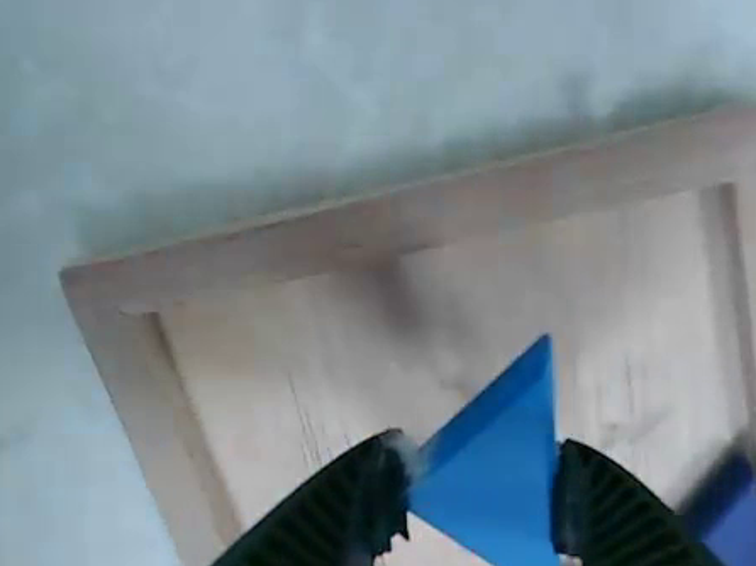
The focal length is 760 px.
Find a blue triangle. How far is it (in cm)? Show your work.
Location: (483, 487)
Edge pixels: (425, 472), (555, 469)
Size in the image = sqrt((555 - 425)**2 + (472 - 469)**2) = 130 px
Actual size ~ 2.0 cm
Depth = focal length * actual size / size in the image = 760 * 2.0 / 130 = 11.7 cm
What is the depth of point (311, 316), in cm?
13.3
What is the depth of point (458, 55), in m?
0.12
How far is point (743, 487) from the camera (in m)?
0.14
